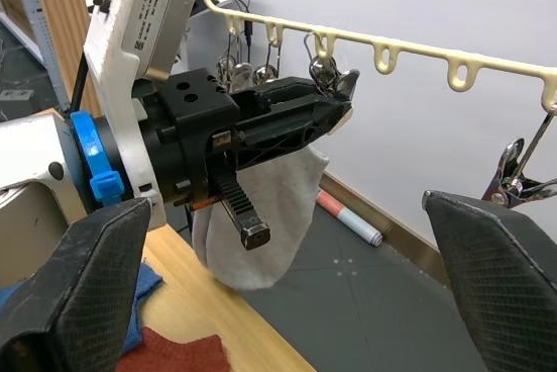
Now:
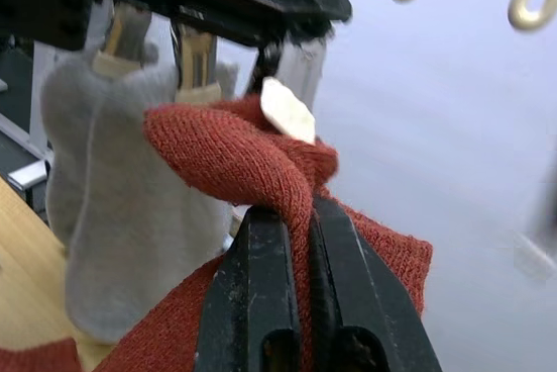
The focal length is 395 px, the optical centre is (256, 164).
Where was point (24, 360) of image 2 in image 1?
[188, 350]
